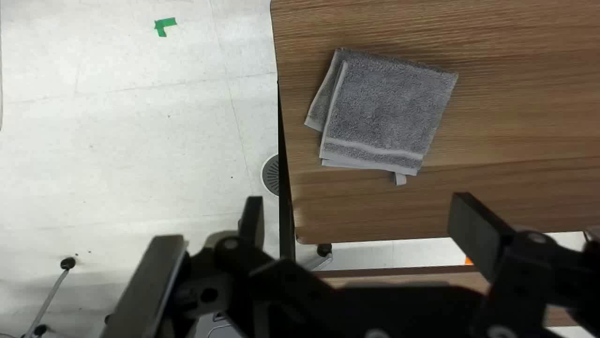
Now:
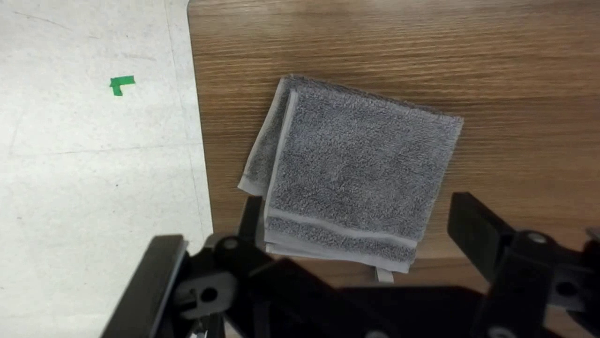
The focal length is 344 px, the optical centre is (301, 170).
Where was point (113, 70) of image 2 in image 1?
[156, 13]
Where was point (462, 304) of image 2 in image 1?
on the gripper
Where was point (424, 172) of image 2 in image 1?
[430, 110]
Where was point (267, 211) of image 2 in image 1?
[324, 139]
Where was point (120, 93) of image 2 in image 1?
[164, 34]
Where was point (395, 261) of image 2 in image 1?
[408, 168]
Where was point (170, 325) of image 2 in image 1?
on the gripper
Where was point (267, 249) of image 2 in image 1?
[322, 164]
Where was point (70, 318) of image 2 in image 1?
[141, 224]
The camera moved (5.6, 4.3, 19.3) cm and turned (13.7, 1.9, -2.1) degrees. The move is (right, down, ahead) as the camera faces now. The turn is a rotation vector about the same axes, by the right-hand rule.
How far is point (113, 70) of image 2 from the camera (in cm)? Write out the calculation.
Same point in image 1: (156, 13)
Lens distortion: small
Without the rotation = (156, 13) rotated by (-13.7, -1.9, 2.1) degrees = (158, 98)
Shift in x = 158 − 113 = 45 px
Pixels from centre = 158 − 301 = -143 px
Depth = (focal length × move right − pixels from centre × move ahead) ÷ shift = (344 × 5.6 − (-143) × 19.3) ÷ 45 = (1926.4 − (-2759.9)) ÷ 45 = 4686.3 ÷ 45 = 104.1 cm
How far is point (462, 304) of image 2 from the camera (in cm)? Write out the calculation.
Same point in image 1: it moves with the camera, so can't triangulate
Estimated depth ≈ 8.8 cm
